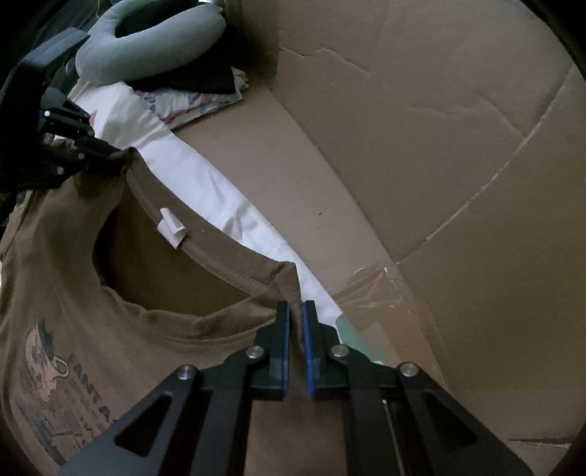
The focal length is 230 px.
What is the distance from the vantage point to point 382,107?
0.16 metres

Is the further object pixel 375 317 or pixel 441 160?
pixel 375 317

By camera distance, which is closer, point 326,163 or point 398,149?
point 398,149

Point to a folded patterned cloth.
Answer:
(190, 103)

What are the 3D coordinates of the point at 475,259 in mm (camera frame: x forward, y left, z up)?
(127, -136, -9)

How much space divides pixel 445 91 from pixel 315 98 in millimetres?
181

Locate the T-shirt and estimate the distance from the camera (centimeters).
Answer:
(128, 348), 10.8 centimeters

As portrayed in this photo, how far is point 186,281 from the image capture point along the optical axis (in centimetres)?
14.4

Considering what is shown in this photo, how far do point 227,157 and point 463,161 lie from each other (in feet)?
0.86

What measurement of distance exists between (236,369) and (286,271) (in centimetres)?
7.9

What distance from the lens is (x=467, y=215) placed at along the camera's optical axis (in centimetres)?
12.5

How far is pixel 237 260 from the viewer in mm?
148

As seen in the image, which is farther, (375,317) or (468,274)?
(375,317)

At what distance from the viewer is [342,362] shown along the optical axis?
0.230 ft

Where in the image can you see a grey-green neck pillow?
(147, 48)

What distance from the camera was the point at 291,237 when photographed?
9.02 inches

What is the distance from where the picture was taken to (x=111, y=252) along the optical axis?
151 millimetres

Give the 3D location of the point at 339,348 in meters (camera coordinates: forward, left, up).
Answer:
(0.078, -0.017, -0.038)

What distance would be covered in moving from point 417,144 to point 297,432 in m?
0.21

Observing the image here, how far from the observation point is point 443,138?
0.12m
